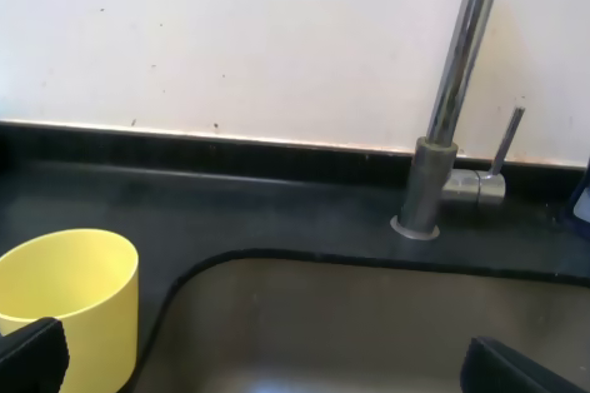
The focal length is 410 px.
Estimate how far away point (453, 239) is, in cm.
41.2
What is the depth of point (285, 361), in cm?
29.9
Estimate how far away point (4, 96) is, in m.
0.495
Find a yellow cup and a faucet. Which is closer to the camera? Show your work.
Yellow cup: at (64, 277), depth ≈ 25.3 cm
Faucet: at (439, 183), depth ≈ 38.2 cm
Compare the depths: 25.3 < 38.2
Closer to the camera: yellow cup
